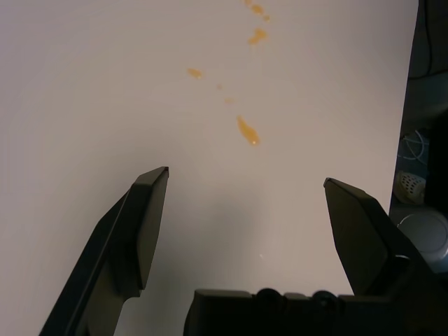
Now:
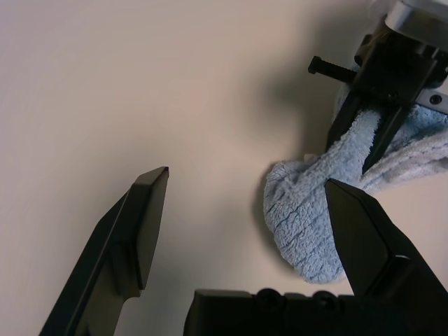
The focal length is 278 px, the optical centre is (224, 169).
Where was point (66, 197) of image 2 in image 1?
[12, 224]
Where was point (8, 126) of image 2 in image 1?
out of view
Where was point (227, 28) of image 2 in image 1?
[154, 48]
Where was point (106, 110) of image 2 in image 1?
[44, 139]
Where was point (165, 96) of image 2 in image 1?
[100, 119]
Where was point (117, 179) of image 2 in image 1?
[59, 202]
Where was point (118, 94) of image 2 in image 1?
[55, 122]
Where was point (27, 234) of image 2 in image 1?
out of view
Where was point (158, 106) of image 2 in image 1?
[94, 129]
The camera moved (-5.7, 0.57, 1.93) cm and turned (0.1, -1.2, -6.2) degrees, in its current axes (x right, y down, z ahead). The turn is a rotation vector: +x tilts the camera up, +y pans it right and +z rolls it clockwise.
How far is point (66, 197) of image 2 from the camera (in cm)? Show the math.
In image 1: (12, 224)
Lens distortion: small
Corrected for the turn = (12, 224) rotated by (-0.1, 1.2, 6.2) degrees = (16, 201)
Disparity in x = 16 − 66 = -50 px
Pixels from centre = 16 − 224 = -208 px
Depth = (focal length × move right − pixels from centre × move ahead) ÷ disparity = (278 × (-5.7) − (-208) × 1.93) ÷ (-50) = (-1584.6 − (-401.44)) ÷ (-50) = -1183.16 ÷ (-50) = 23.7 cm
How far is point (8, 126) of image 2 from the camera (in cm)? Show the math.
In image 1: out of view, so can't triangulate
Depth ≈ 24.0 cm
